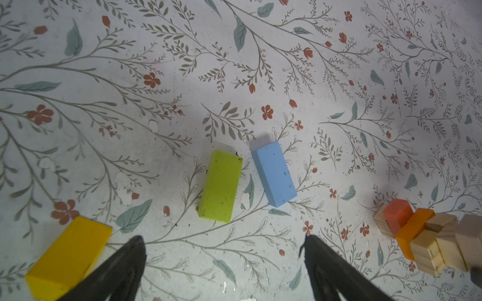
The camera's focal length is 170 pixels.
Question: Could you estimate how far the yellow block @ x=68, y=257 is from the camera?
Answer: 11.8 cm

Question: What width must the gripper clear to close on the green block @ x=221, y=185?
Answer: 3.2 cm

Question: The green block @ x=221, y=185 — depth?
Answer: 16.1 cm

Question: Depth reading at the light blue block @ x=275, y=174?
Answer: 17.9 cm

